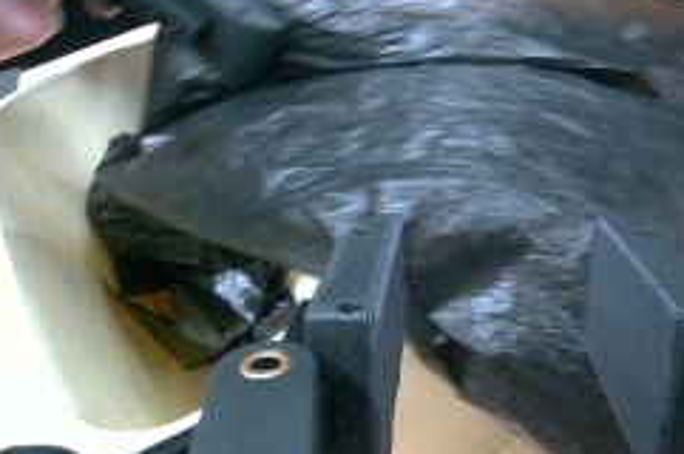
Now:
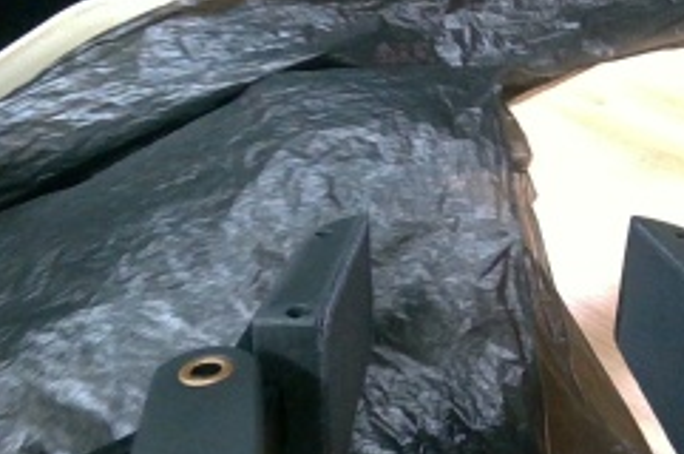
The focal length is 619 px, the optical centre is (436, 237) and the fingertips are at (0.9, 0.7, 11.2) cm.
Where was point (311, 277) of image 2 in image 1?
[650, 181]
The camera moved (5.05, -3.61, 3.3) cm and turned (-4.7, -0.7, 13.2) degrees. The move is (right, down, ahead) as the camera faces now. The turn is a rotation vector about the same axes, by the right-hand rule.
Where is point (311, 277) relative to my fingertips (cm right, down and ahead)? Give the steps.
In image 1: (650, 181)
Lens distortion: small
With the camera's turn undone = (650, 181) rotated by (4.7, 0.7, -13.2) degrees = (637, 80)
Disparity in x = 637 - 311 = 326 px
Pixels from centre = 637 - 436 = 201 px
Depth = (focal length * move right - pixels from centre * move ahead) / disparity = (619 * 5.05 - 201 * 3.3) / 326 = (3125.95 - 663.3) / 326 = 2462.65 / 326 = 7.6 cm
Right of the camera = (x - centre x) * depth / focal length = (311 - 436) * 7.6 / 619 = -1.5 cm
Down from the camera = (y - centre y) * depth / focal length = (277 - 237) * 7.6 / 619 = 0.5 cm
From the fingertips = (right, down, depth) - fingertips = (-1.5, 0.5, 7.6) - (0.9, 0.7, 11.2) = (-2.4, -0.2, -3.6) cm
Between the fingers? maybe
